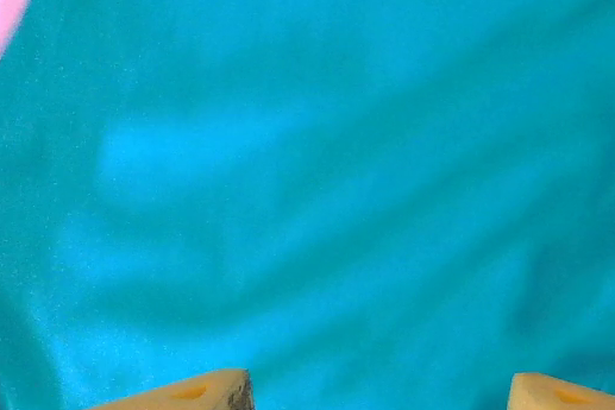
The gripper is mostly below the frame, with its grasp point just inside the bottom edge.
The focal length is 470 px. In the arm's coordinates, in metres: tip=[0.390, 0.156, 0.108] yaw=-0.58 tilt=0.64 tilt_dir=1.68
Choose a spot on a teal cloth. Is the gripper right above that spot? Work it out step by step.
Teal cloth: at (389, 177)
Spot straight below the gripper: (480, 319)
Offset right in the image ≈ -0.038 m
Offset up in the image ≈ 0.054 m
Image right, in the arm's axes = (cos(yaw), sin(yaw)) = (cos(-0.58), sin(-0.58)) = (0.836, -0.548)
Image up, in the arm's axes = (-sin(yaw), cos(yaw)) = (0.548, 0.836)
Move = offset right · image right + offset up · image up = -0.038 · (0.836, -0.548) + 0.054 · (0.548, 0.836) = (-0.002, 0.066) m
New position = tip + move = (0.390, 0.156) + (-0.002, 0.066) = (0.388, 0.222) m
Distance to move = √((-0.002)² + 0.066²) = 0.066 m
Lined up (within 0.02 m)? 0.066 ≥ 0.02, so no
